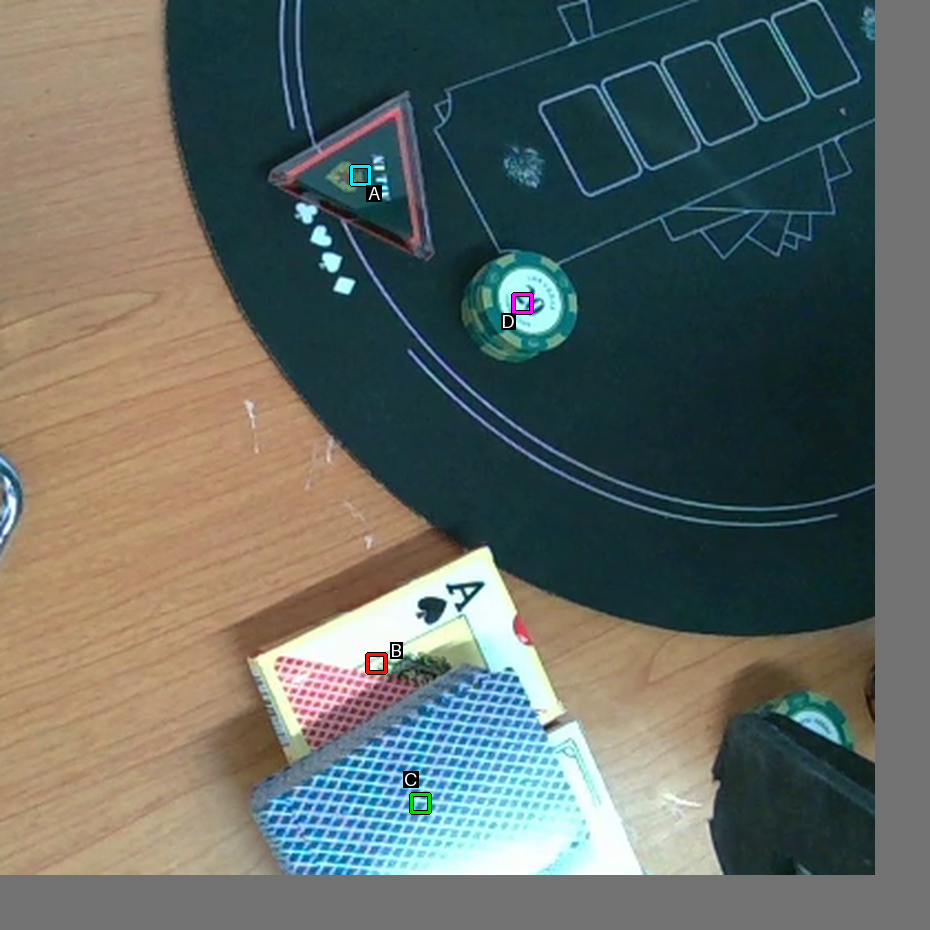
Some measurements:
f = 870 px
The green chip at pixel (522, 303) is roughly 0.045 meters across.
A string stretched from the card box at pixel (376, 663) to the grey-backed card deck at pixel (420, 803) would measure 0.046 meters.
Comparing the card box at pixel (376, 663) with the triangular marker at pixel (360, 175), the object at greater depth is the triangular marker.
